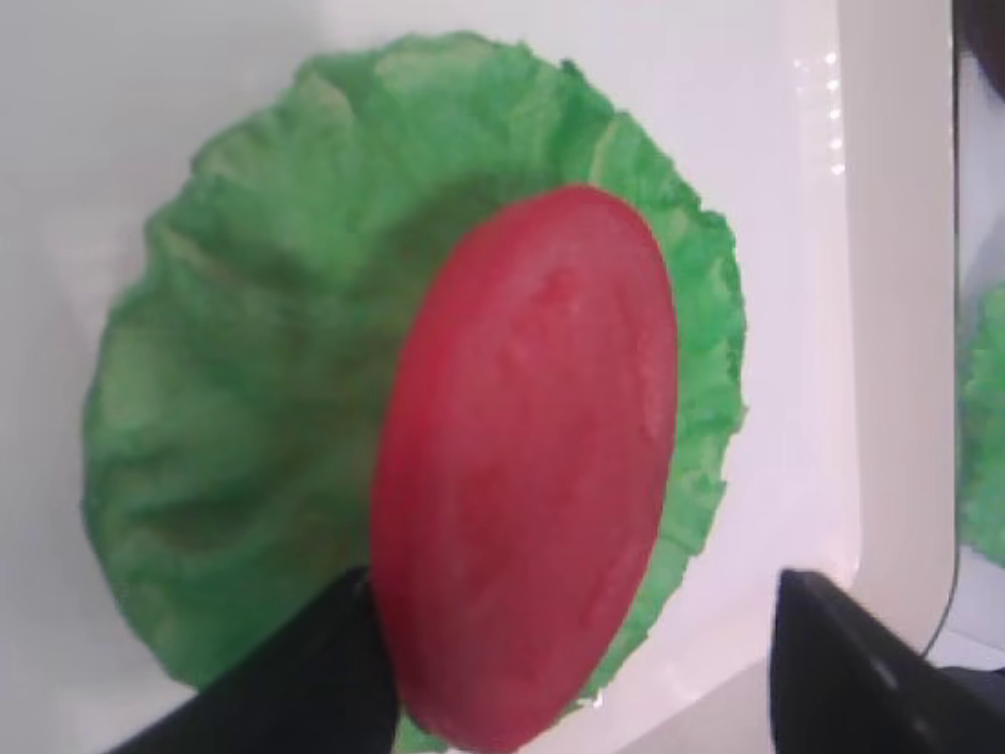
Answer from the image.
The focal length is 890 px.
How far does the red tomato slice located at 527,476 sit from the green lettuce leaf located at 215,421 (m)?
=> 0.047 m
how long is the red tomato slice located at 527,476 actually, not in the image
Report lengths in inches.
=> 3.0 in or so.
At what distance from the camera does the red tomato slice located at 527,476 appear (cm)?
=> Maybe 11.5 cm.
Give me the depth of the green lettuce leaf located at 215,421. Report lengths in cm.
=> Around 12.7 cm.
